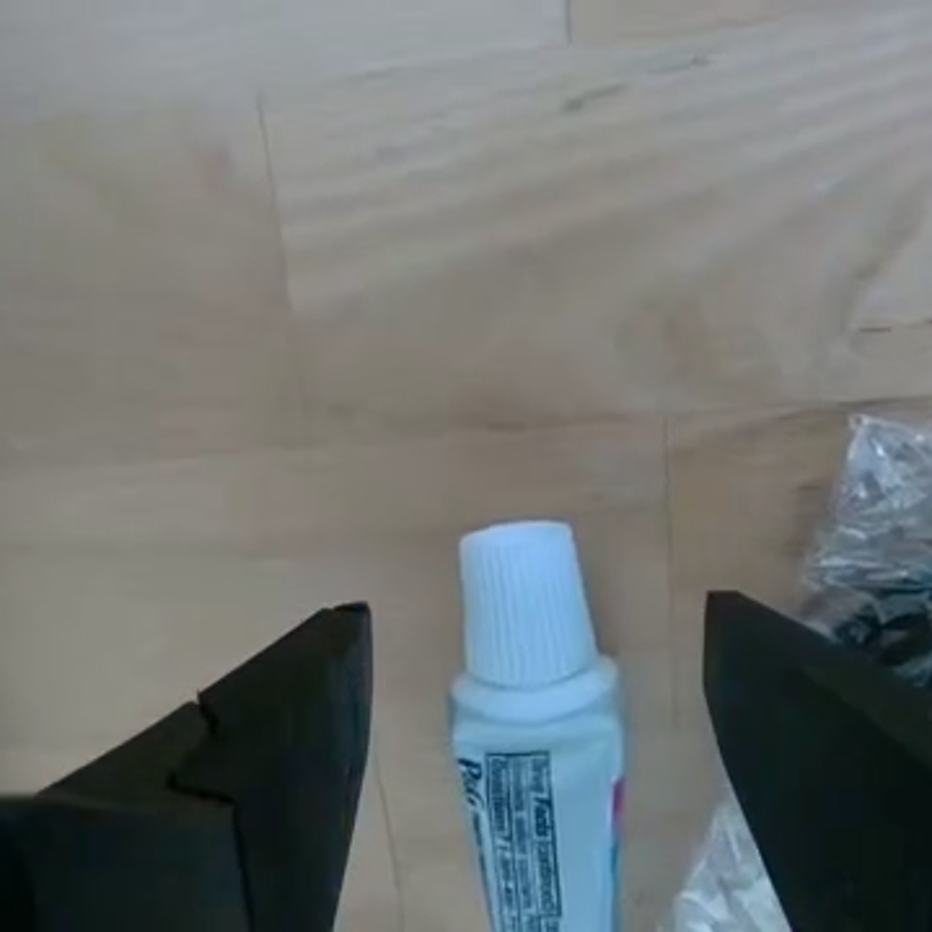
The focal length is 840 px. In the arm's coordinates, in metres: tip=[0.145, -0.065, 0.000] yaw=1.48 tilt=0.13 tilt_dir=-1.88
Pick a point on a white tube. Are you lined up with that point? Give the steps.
White tube: pixel (532, 739)
Going straight down, the gripper lands at: (532, 620)
Error right in the image ~ 0.001 m
Error up in the image ~ -0.010 m
Image right, in the arm's axes = (cos(yaw), sin(yaw)) = (cos(1.48), sin(1.48)) = (0.091, 0.996)
Image up, in the arm's axes = (-sin(yaw), cos(yaw)) = (-0.996, 0.091)
Move = error right * image right + error up * image up = 0.001 * (0.091, 0.996) + (-0.010) * (-0.996, 0.091) = (0.010, 0.000) m
Target = tip + move = (0.145, -0.065) + (0.010, 0.000) = (0.155, -0.065) m
Length of the move = sqrt(0.010**2 + 0.000**2) = 0.010 m
Lined up (within 0.02 m)? 0.010 < 0.02, so yes
